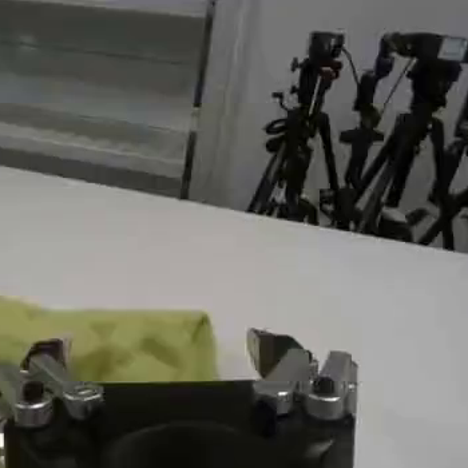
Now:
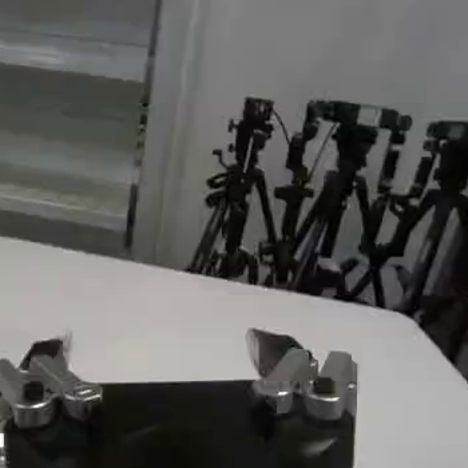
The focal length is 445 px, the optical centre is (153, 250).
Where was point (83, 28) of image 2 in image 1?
out of view
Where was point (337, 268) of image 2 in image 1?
[403, 219]
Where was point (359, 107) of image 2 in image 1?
[442, 39]
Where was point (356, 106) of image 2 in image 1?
[440, 37]
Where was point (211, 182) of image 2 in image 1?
[270, 128]
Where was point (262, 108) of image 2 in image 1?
[332, 43]
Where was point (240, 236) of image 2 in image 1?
[301, 182]
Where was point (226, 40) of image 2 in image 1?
out of view
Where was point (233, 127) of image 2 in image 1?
[296, 67]
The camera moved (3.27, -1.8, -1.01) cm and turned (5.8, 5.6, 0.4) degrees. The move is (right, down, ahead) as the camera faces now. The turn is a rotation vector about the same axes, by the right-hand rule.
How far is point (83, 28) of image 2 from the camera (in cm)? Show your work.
Match in image 1: out of view, so can't triangulate
Depth by eye ≈ 139.5 cm
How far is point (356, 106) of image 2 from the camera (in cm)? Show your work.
Match in image 1: (440, 37)
Lens distortion: small
Without the rotation = (440, 37) rotated by (-5.8, -5.6, -0.4) degrees = (371, 98)
Disparity in x = 371 − 356 = 15 px
Pixels from centre = 371 − 153 = 218 px
Depth = (focal length × move right − pixels from centre × move ahead) / disparity = (445 × 3.27 − 218 × (-1.01)) / 15 = (1455.15 − (-220.18)) / 15 = 1675.33 / 15 = 111.7 cm
